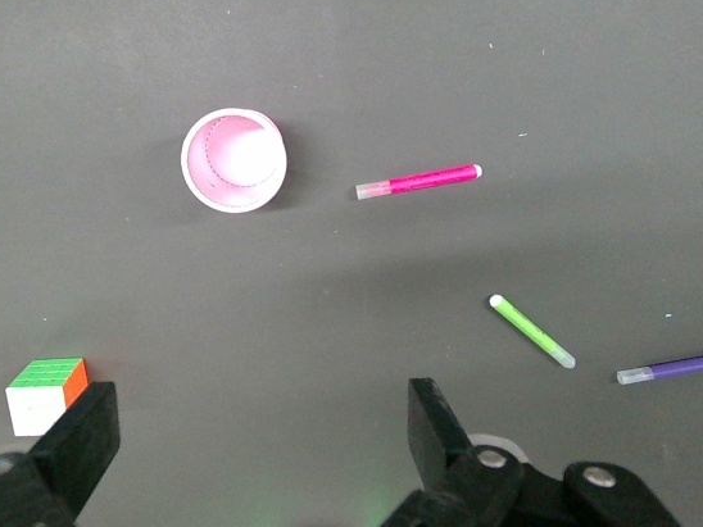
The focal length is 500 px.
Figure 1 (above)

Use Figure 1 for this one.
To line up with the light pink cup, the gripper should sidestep left.
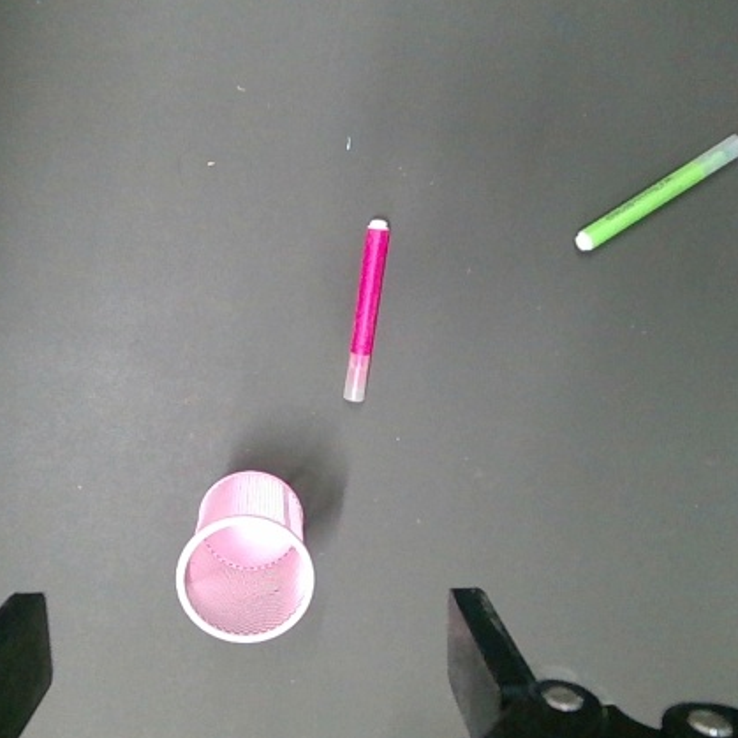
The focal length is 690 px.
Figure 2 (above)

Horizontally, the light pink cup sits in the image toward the left.
